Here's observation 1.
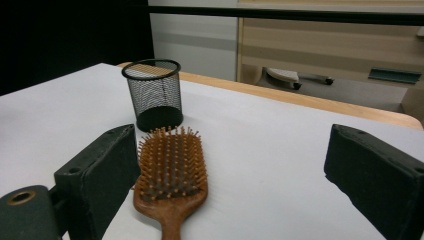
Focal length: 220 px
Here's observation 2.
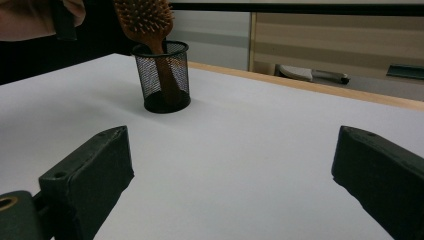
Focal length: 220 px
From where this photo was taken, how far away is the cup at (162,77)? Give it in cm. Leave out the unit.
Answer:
32.8
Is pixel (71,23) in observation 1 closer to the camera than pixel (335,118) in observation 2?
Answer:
no
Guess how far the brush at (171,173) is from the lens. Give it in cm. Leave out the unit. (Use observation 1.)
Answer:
24.9
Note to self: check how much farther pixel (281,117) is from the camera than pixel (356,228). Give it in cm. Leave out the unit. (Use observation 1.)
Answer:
17.8
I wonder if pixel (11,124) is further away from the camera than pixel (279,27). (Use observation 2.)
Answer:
no
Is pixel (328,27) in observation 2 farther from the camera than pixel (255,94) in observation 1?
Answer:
yes
